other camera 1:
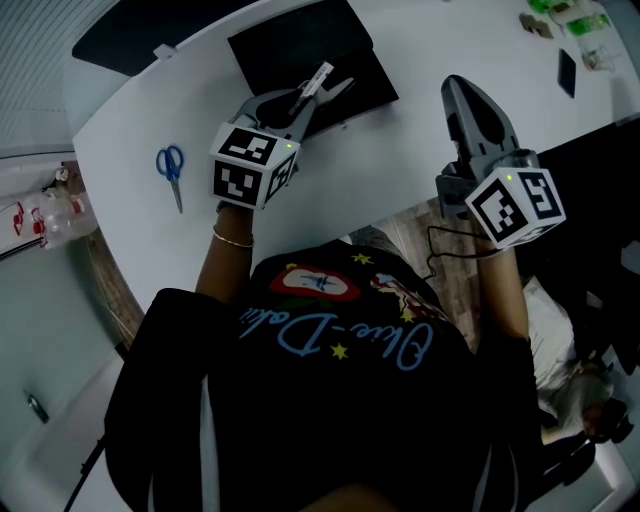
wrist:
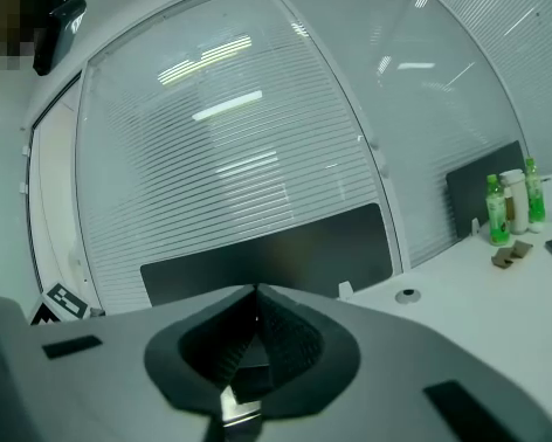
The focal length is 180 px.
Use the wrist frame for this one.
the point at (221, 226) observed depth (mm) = 532
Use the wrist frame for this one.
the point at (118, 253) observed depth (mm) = 544
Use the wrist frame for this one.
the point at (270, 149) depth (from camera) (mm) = 518
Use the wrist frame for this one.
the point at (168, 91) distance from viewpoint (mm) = 513
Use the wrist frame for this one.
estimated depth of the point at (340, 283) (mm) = 502
